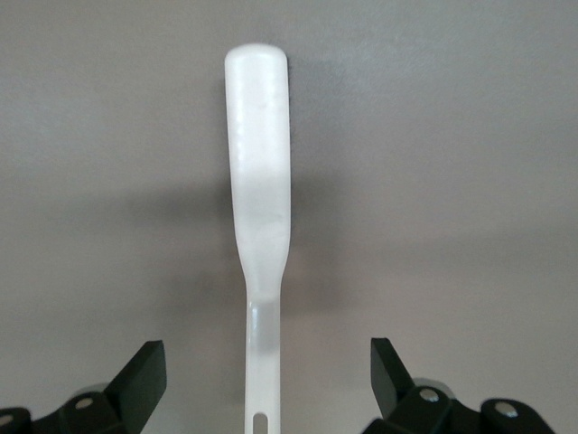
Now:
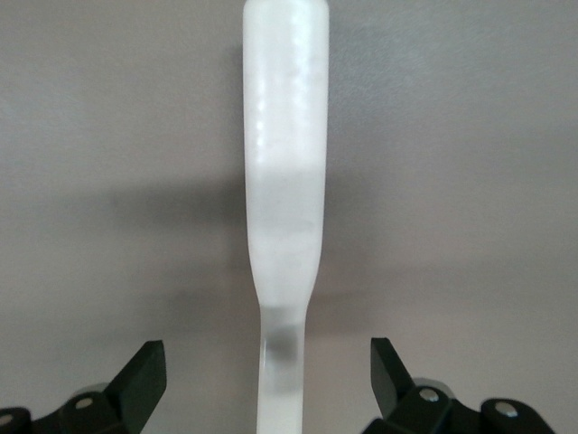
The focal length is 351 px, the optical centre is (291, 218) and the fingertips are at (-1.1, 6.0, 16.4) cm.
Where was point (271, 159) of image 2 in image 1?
[249, 169]
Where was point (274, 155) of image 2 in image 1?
[251, 166]
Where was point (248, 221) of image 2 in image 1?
[235, 216]
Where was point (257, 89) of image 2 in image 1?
[237, 119]
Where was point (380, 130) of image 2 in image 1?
[339, 141]
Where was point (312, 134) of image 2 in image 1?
[278, 150]
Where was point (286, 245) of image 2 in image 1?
[264, 232]
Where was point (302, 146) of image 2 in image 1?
[271, 158]
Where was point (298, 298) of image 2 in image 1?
[274, 273]
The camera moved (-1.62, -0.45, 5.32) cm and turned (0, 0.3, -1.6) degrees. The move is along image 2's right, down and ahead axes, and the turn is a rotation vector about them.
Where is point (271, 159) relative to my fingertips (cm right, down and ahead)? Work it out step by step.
Match in image 1: (249, 169)
Lens distortion: small
Without the rotation = (249, 169) rotated by (0, -0.3, 1.6) degrees = (249, 168)
Parallax in x = 249 - 271 = -22 px
Pixels from centre = 249 - 291 = -42 px
Depth = (focal length · move right - pixels from centre · move ahead) / parallax = (351 · (-1.62) - (-42) · 5.32) / (-22) = (-568.62 - (-223.44)) / (-22) = -345.18 / (-22) = 15.7 cm
Right of the camera = (x - centre x) · depth / focal length = (271 - 291) · 15.7 / 351 = -0.9 cm
Down from the camera = (y - centre y) · depth / focal length = (159 - 218) · 15.7 / 351 = -2.6 cm
From the fingertips = (right, down, depth) - fingertips = (-0.9, -2.6, 15.7) - (-1.1, 6.0, 16.4) = (0.2, -8.6, -0.7) cm
If I closed now, would that point be between the fingertips? no
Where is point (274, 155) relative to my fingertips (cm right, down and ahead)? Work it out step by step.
Match in image 1: (251, 166)
Lens distortion: small
Without the rotation = (251, 166) rotated by (0, -0.3, 1.6) degrees = (251, 165)
Parallax in x = 251 - 274 = -23 px
Pixels from centre = 251 - 291 = -40 px
Depth = (focal length · move right - pixels from centre · move ahead) / parallax = (351 · (-1.62) - (-40) · 5.32) / (-23) = (-568.62 - (-212.8)) / (-23) = -355.82 / (-23) = 15.5 cm
Right of the camera = (x - centre x) · depth / focal length = (274 - 291) · 15.5 / 351 = -0.8 cm
Down from the camera = (y - centre y) · depth / focal length = (155 - 218) · 15.5 / 351 = -2.8 cm
From the fingertips = (right, down, depth) - fingertips = (-0.8, -2.8, 15.5) - (-1.1, 6.0, 16.4) = (0.3, -8.8, -0.9) cm
If I closed now, would that point be between the fingertips? no
